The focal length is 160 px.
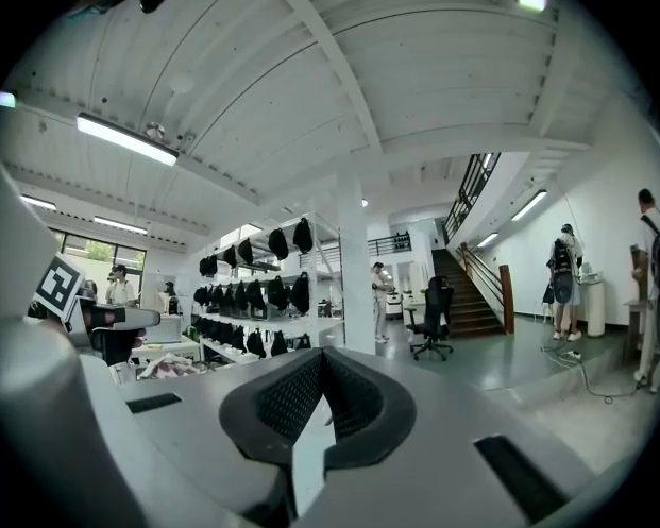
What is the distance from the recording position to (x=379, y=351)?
2393 mm

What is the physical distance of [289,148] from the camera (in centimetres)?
158.4

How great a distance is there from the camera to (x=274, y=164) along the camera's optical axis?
5.861ft

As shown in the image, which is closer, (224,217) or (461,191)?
(224,217)

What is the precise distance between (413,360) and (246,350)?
204.3 cm

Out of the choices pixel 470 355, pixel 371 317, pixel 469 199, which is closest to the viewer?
pixel 371 317

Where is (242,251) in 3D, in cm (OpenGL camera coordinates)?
(-80.4, 12.1, -138.5)

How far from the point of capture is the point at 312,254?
3.640 feet

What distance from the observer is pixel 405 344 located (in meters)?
2.55

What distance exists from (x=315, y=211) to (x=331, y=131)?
1.01 meters

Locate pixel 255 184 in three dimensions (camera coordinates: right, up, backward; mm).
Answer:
(-1073, 1161, -2092)

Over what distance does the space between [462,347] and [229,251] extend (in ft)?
11.20

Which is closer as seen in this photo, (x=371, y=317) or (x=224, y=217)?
(x=371, y=317)

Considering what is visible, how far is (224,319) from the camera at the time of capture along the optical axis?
4.933 feet

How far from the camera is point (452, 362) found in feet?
5.00

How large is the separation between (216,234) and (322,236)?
281.8cm

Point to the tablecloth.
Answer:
(306,454)

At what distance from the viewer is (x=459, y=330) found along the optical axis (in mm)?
2433
